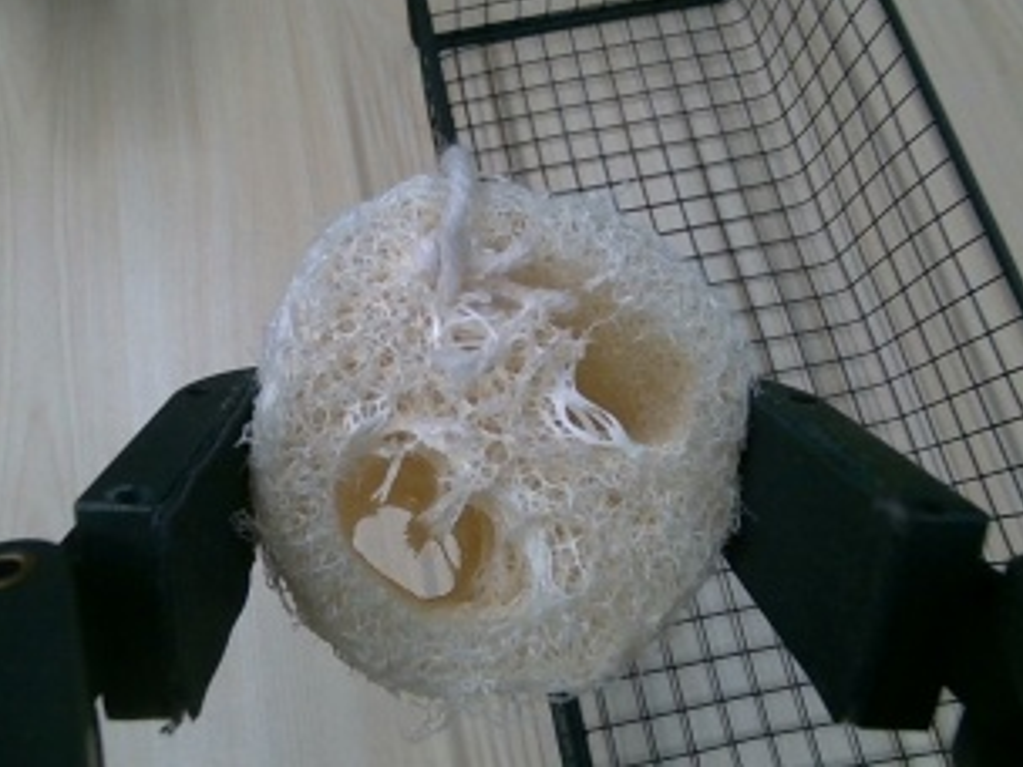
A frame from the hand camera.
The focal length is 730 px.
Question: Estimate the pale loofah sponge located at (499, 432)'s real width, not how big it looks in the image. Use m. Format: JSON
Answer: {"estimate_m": 0.052}

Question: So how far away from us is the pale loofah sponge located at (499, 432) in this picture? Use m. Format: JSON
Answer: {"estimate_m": 0.071}

